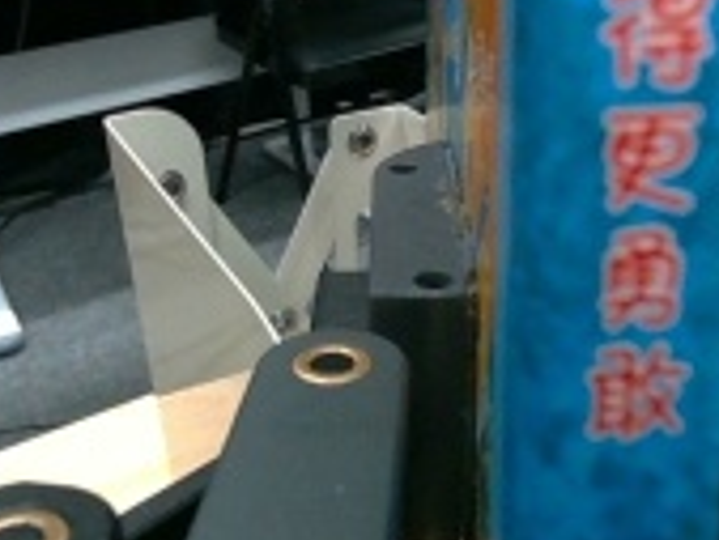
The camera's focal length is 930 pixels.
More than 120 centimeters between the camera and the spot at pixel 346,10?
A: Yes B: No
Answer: A
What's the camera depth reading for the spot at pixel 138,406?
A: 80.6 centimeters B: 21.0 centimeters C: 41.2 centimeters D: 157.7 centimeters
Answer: C
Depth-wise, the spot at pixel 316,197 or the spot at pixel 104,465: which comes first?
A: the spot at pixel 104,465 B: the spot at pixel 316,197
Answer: B
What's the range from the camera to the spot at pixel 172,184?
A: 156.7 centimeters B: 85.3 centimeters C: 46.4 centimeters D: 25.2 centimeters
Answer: D
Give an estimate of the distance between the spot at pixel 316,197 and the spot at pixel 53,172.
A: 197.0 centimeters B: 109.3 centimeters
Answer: A
